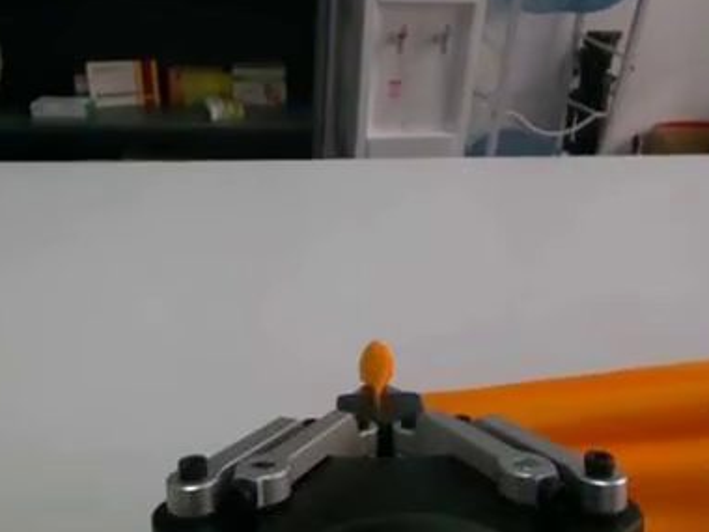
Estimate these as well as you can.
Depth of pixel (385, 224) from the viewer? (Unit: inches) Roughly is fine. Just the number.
18
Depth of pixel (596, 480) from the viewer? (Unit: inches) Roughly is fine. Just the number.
6
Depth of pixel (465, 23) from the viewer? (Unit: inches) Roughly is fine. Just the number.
56
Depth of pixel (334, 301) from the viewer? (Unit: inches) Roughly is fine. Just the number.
15
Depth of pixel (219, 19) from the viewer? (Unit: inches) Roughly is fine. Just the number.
63
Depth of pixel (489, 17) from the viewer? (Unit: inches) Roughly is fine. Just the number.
66
